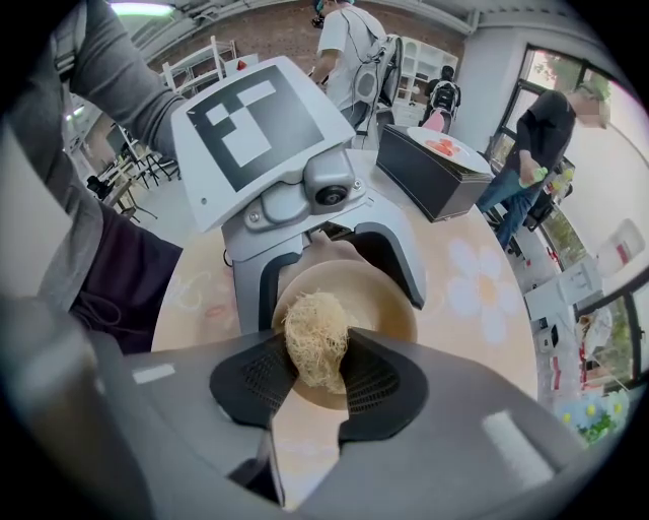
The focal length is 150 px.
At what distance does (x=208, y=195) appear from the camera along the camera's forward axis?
7.3cm

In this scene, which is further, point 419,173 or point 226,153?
point 419,173

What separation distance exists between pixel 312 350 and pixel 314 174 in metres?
0.095

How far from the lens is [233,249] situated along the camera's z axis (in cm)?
10.6

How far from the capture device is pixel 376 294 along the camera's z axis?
0.143 m

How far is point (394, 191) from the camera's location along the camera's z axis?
0.270 meters

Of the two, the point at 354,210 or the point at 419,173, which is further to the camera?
the point at 419,173

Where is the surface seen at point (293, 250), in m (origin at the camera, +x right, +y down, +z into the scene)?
(-0.023, -0.003, 0.111)

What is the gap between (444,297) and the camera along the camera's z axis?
16.4 cm

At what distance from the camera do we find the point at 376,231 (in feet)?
0.401

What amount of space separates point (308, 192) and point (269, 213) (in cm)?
3.0

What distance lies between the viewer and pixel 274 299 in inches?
5.06

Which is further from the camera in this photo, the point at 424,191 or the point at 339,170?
the point at 424,191

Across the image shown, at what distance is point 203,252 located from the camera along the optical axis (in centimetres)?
20.1

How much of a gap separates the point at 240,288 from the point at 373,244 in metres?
0.122

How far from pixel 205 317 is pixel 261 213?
157mm

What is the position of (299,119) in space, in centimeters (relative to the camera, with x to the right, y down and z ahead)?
(-1.5, -8.1, 7.3)
